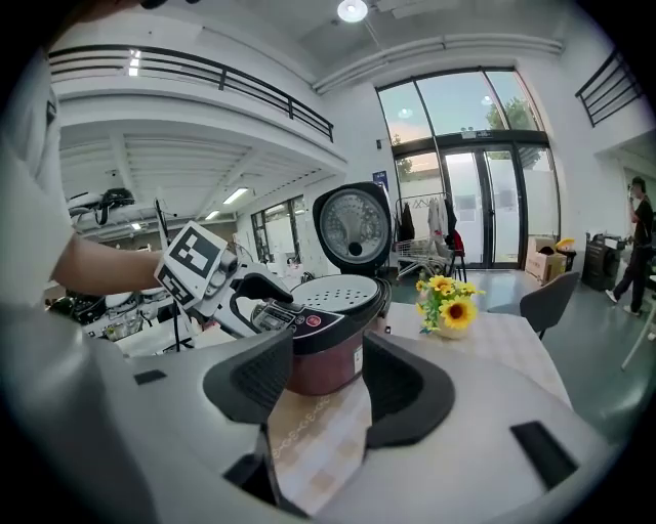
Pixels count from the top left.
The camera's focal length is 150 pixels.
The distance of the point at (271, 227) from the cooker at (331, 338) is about 5.92 meters.
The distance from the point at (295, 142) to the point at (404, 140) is 2.32 meters.
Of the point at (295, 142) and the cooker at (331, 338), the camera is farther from the point at (295, 142).
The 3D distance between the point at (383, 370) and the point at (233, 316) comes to 0.20 meters.
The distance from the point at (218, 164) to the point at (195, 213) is 3.79 meters.
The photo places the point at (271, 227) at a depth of 5.58 meters.
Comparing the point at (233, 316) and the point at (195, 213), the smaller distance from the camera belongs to the point at (233, 316).
